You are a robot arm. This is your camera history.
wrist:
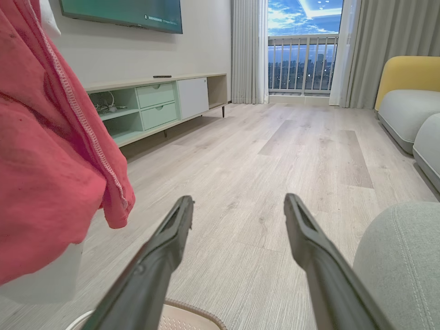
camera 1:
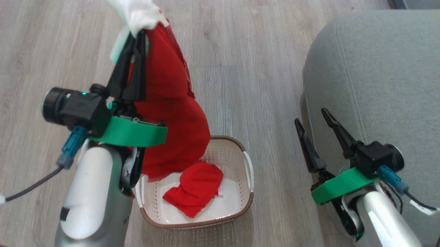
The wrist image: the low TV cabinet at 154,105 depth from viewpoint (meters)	1.66
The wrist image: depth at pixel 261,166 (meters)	1.42
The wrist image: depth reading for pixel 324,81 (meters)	3.32
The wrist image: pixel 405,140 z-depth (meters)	1.41
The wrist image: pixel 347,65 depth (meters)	2.97
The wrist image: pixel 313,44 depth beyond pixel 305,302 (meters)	2.59
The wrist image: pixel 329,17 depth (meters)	2.98
